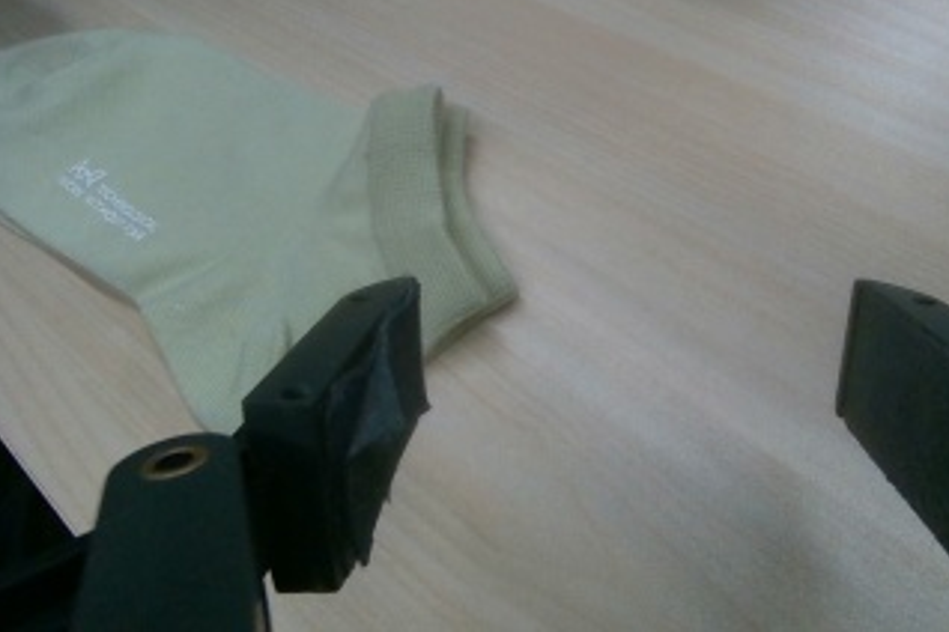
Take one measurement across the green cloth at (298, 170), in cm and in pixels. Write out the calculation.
Actual size ≈ 11.8 cm
Opposite edges: (71, 259), (458, 109)
Apparent size = √((458 − 71)² + (259 − 109)²) = 415 px
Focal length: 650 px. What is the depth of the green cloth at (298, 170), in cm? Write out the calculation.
Depth = focal length × actual size ÷ apparent size = 650 × 11.8 ÷ 415 = 18.5 cm
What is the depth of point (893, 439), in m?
0.086
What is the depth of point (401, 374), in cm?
8.7
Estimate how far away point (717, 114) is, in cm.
18.5
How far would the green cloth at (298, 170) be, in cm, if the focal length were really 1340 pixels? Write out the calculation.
Depth = focal length × actual size ÷ apparent size = 1340 × 11.8 ÷ 415 = 38.1 cm
